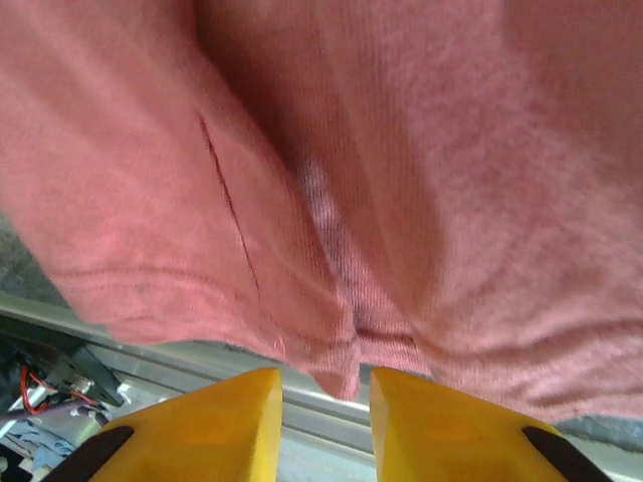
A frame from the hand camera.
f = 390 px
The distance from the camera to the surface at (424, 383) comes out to 8.0 cm.
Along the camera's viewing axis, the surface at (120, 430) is 6.2 cm out.
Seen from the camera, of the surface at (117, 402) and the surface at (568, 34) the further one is the surface at (117, 402).
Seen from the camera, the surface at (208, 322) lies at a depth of 12.8 cm.
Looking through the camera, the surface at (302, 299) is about 9.4 cm away.
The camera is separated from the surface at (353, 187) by 7.5 cm.
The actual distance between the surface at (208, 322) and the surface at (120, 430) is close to 6.6 cm.
